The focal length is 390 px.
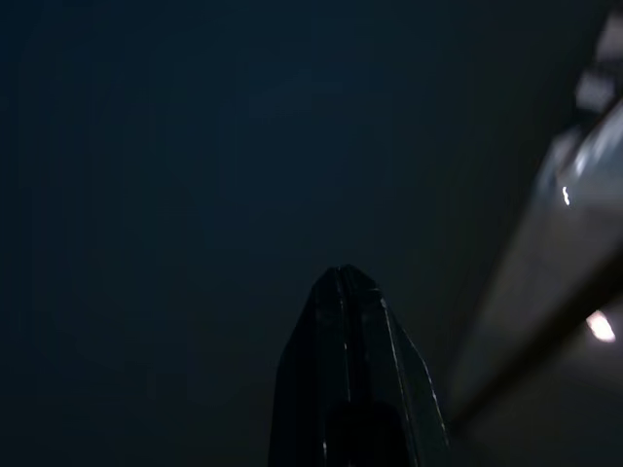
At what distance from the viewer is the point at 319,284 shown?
95 millimetres

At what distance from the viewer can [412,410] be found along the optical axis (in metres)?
0.067

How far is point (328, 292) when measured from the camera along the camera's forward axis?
0.298ft

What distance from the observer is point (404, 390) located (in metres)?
0.068

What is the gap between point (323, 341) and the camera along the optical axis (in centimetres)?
7.8
